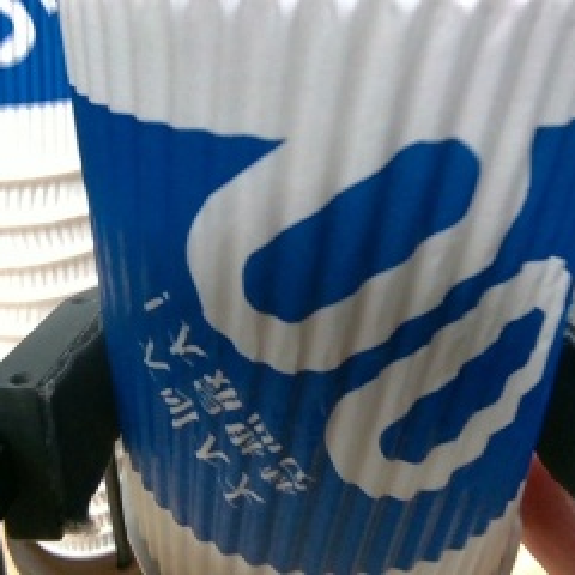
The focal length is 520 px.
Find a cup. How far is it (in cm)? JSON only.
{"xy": [343, 298], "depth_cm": 5.0}
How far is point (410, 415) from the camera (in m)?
0.057
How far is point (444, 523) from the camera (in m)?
0.065
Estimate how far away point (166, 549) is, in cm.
7.3
